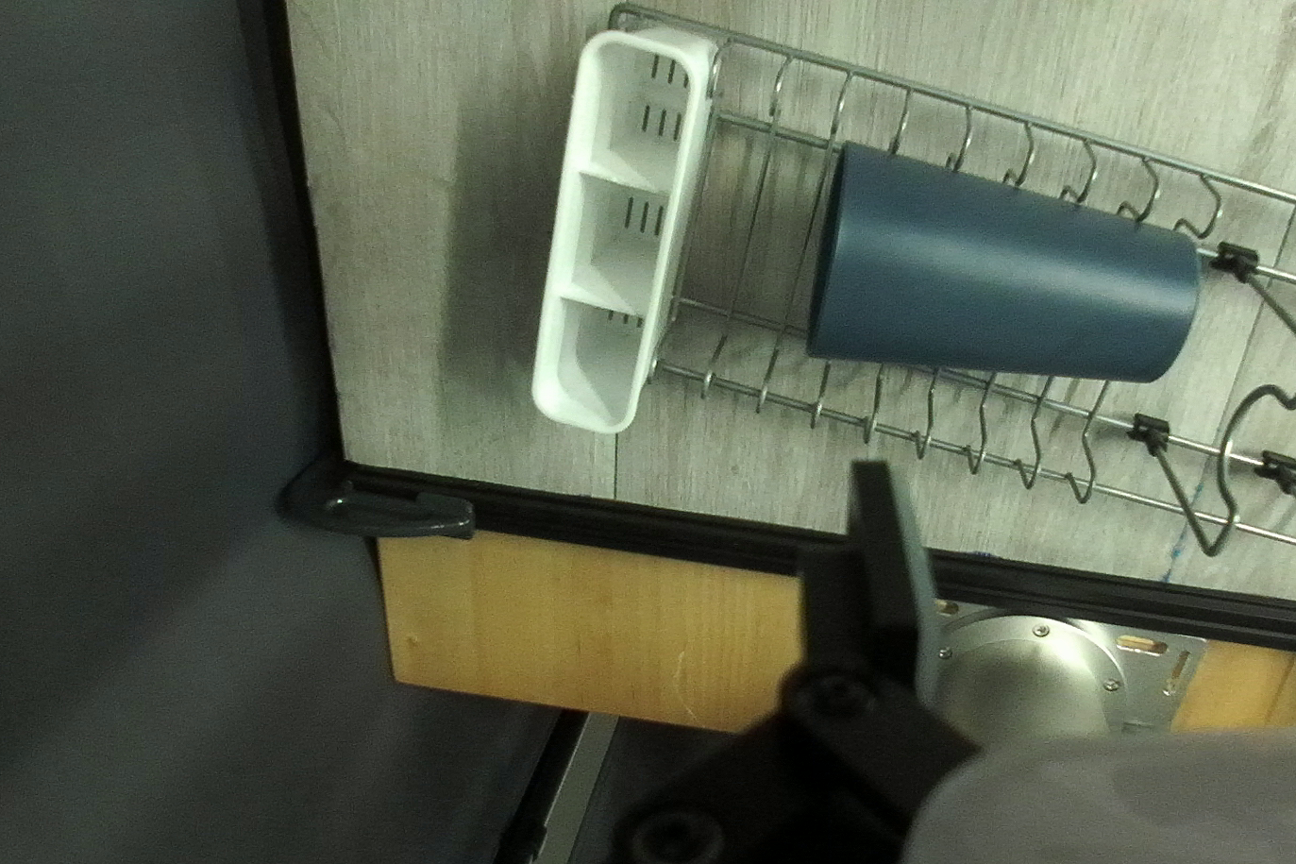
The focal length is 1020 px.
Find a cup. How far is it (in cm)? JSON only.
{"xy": [1014, 264], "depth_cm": 39.8}
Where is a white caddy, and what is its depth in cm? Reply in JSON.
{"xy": [688, 171], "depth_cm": 39.6}
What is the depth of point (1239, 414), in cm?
50.0
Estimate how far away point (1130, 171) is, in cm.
45.4
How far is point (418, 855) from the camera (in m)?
0.657
